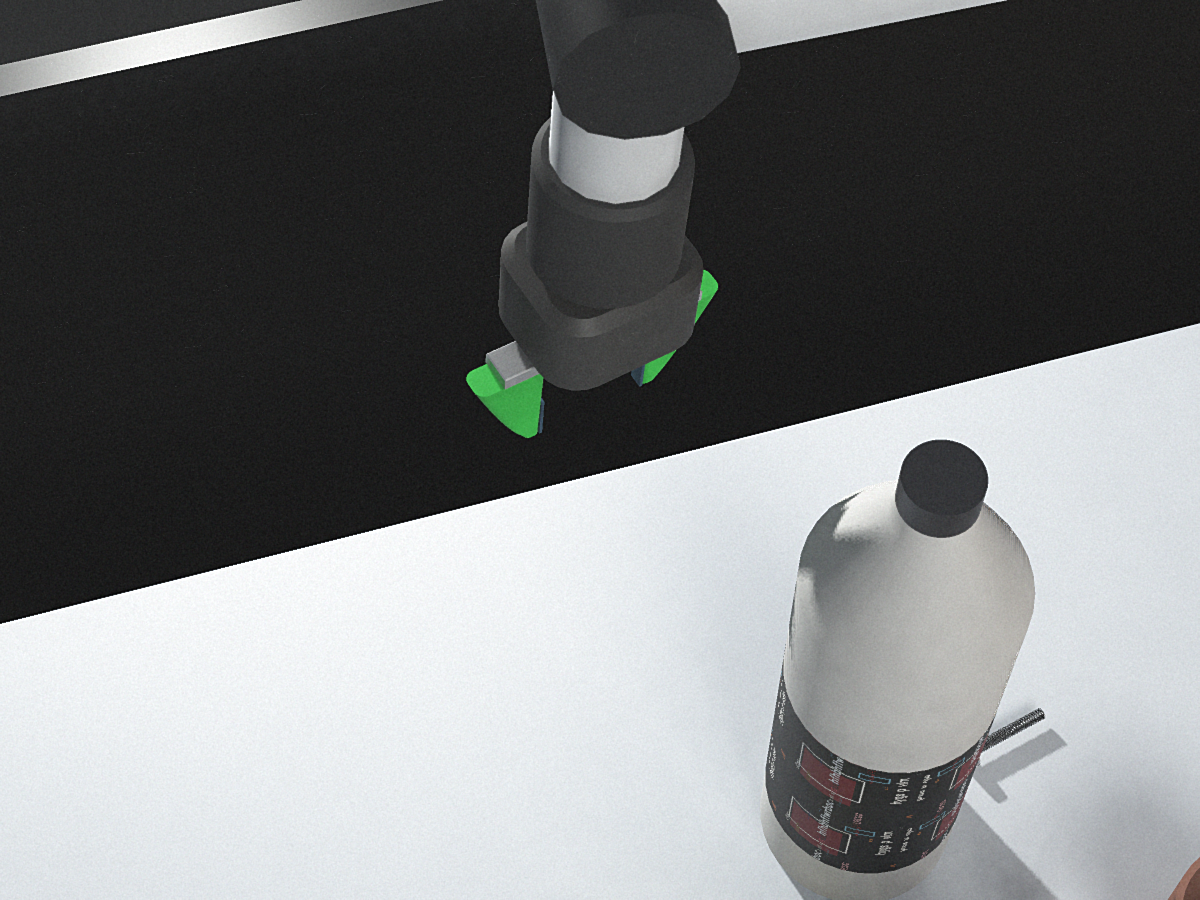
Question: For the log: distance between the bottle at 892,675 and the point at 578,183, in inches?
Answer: 8.4 inches.

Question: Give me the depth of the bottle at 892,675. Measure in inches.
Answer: 31.0 inches.

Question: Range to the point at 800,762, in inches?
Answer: 35.2 inches.

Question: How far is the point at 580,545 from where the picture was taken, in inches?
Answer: 42.6 inches.

